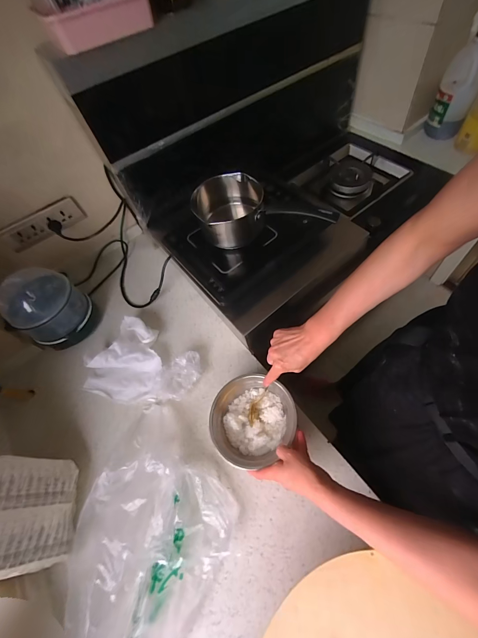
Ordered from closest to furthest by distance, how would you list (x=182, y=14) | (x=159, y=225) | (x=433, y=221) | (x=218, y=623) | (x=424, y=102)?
(x=433, y=221), (x=218, y=623), (x=182, y=14), (x=159, y=225), (x=424, y=102)

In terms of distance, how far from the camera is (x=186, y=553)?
0.49 m

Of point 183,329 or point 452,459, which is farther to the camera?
point 183,329

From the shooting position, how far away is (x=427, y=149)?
3.418ft

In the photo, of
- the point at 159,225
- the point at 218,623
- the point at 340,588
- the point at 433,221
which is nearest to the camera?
the point at 433,221

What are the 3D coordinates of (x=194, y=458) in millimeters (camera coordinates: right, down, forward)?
(-87, 278, 598)

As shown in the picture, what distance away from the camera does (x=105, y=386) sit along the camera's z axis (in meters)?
0.69

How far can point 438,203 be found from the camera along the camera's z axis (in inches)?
12.56

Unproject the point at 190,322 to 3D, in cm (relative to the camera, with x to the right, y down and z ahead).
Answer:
(-12.5, 0.2, 74.8)

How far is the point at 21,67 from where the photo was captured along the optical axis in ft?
2.66

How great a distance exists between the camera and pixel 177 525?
0.50 meters

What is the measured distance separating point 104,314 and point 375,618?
0.81m

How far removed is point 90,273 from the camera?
91.2 cm

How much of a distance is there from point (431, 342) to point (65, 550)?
686 millimetres

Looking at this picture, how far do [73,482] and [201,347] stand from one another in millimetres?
350

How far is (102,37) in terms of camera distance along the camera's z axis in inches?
19.04

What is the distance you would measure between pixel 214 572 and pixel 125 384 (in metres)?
0.40

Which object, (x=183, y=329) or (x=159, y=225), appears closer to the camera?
(x=183, y=329)

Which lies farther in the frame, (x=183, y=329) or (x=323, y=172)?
(x=323, y=172)

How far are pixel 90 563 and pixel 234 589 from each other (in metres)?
0.25

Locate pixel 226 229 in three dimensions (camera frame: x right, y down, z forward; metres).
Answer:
(-0.024, -0.197, 0.585)

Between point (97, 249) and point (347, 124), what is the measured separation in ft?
3.73

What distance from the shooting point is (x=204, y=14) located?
59.8 cm
